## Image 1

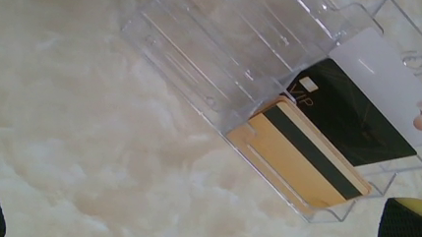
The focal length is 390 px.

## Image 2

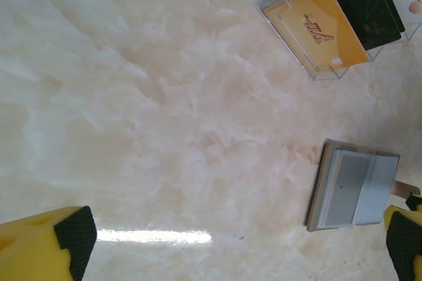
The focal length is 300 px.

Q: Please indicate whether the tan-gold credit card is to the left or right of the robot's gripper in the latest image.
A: right
